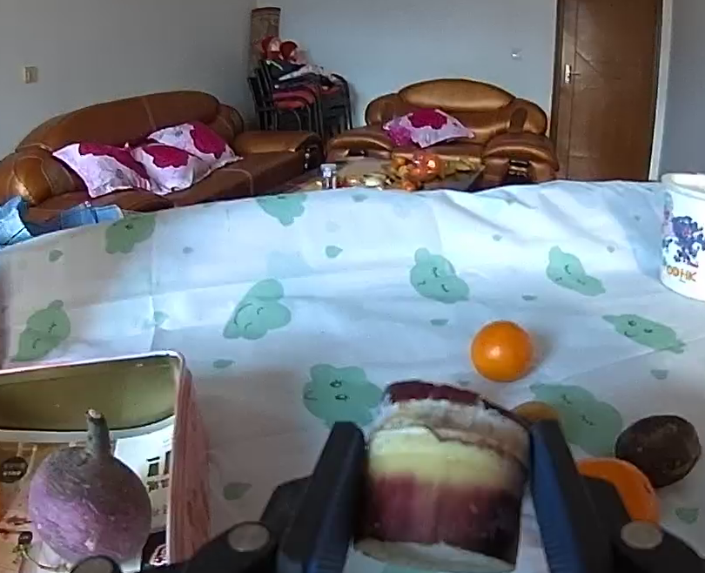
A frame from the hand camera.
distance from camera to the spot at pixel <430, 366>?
32.1 centimeters.
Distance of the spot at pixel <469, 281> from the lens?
43.2 centimeters.
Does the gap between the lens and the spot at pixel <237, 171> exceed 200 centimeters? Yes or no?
Yes.
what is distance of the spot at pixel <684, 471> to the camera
19.4 centimeters.
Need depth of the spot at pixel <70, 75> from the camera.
261.4 centimeters.
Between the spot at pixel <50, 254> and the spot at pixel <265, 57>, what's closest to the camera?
The spot at pixel <50, 254>.
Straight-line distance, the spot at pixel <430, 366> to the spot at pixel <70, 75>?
313.5 centimeters.
